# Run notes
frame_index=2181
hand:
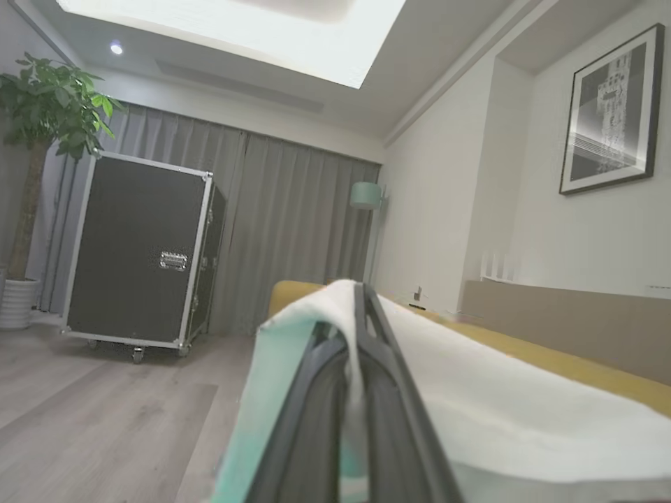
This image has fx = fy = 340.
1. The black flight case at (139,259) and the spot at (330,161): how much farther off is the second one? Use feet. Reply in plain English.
It's 4.8 feet deeper.
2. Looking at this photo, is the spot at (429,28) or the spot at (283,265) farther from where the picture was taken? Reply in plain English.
The more distant is the spot at (283,265).
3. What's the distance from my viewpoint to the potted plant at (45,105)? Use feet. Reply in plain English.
It's roughly 7.6 feet from the lens.
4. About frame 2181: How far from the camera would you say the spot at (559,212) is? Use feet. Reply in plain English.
I'd estimate 5.2 feet.
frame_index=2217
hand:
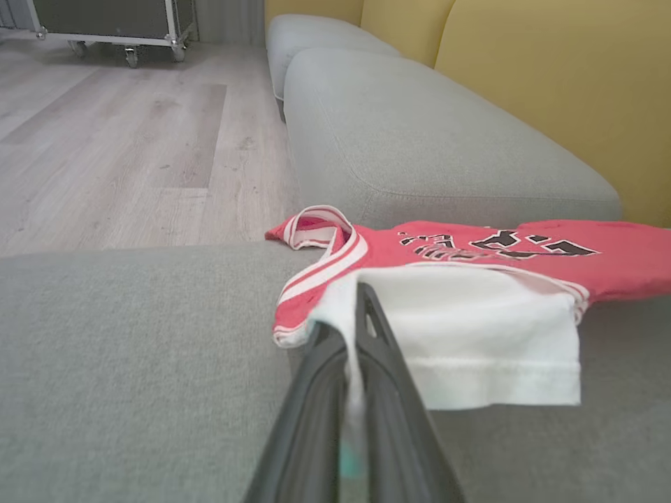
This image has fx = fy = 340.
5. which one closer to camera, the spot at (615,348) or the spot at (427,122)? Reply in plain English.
The spot at (615,348) sits closer.
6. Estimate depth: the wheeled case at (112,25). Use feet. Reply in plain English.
Depth: 6.3 feet.
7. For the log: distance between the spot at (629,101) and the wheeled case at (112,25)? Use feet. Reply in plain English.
Looks like 7.9 feet.
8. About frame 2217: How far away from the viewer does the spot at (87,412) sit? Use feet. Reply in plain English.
Roughly 0.6 feet.
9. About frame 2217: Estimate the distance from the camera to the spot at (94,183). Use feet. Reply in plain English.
That's 3.4 feet.
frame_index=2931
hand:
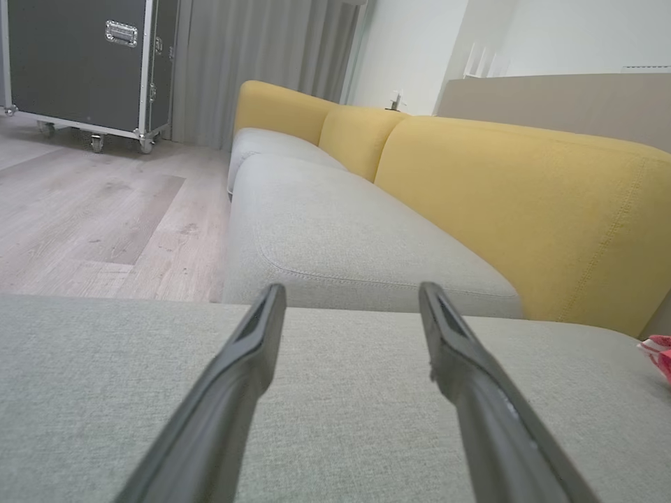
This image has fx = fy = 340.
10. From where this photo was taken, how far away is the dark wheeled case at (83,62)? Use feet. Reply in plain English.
6.4 feet.
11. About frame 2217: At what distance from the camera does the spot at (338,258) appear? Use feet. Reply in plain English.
I'd estimate 0.9 feet.
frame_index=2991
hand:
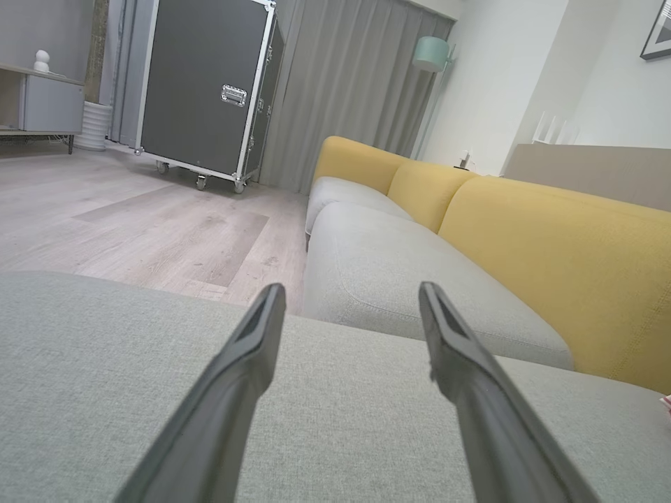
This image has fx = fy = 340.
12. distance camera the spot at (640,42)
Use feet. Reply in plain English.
Approximately 4.8 feet.
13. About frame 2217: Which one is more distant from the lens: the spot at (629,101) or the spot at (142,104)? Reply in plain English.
The spot at (142,104) sits farther back.
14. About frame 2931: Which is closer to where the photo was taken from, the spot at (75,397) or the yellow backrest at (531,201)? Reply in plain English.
It's the spot at (75,397).
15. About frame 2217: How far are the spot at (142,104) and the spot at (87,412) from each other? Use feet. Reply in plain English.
Around 5.9 feet, point to point.
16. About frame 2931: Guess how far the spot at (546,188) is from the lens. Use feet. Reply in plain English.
Roughly 2.4 feet.
